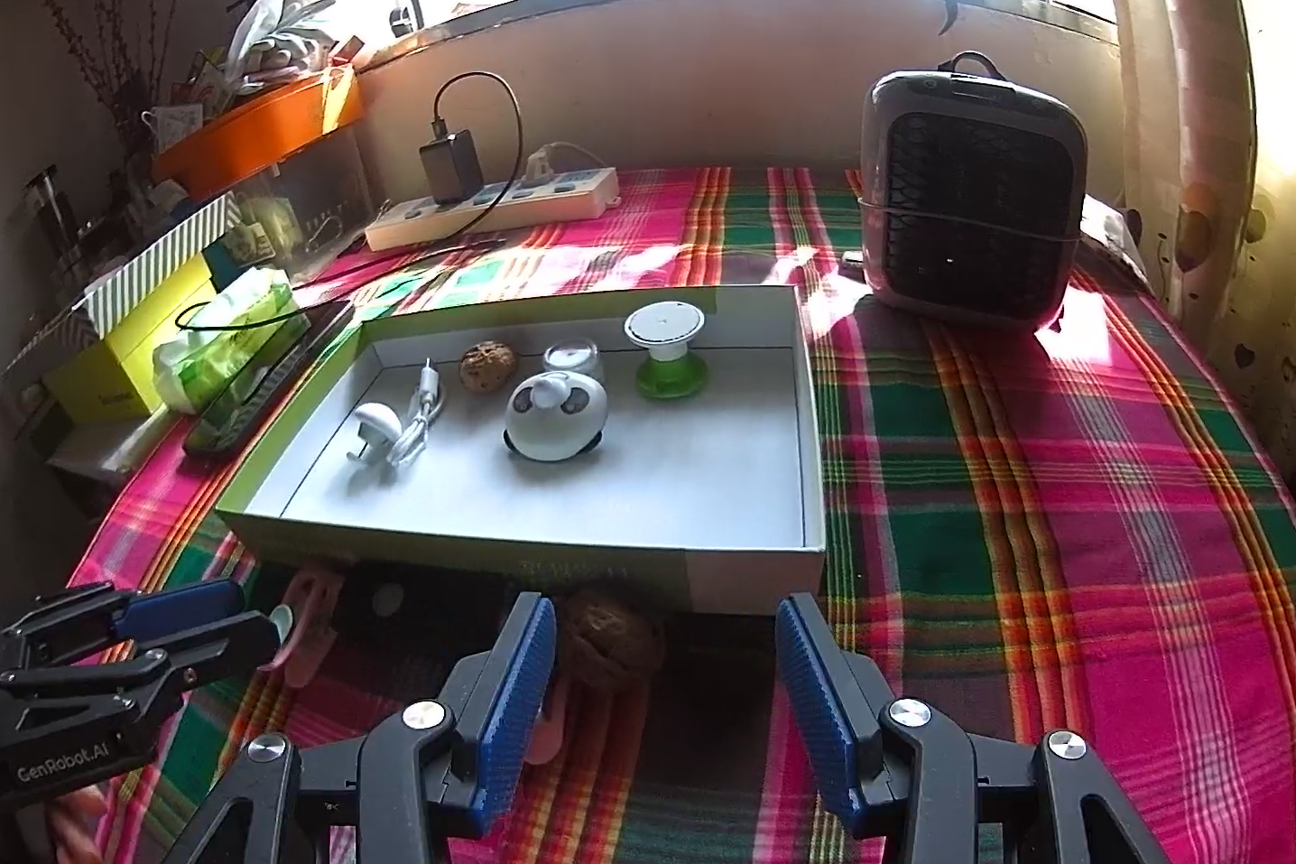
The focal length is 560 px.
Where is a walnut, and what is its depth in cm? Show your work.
Position in the image: (491, 364)
Opposite edges: (465, 388), (508, 346)
Span in the image = √((508 − 465)² + (388 − 346)²) = 60 px
Physical span ≈ 2.8 cm
Distance from the camera = focal length × physical span / span in the image = 560 × 2.8 / 60 = 26.1 cm
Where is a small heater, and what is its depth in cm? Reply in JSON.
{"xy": [972, 168], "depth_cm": 19.9}
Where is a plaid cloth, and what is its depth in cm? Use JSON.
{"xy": [1062, 531], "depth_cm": 16.9}
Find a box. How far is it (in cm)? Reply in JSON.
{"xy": [697, 502], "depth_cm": 20.2}
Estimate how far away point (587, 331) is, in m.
0.268
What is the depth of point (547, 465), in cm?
22.5
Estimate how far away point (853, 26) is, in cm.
38.9
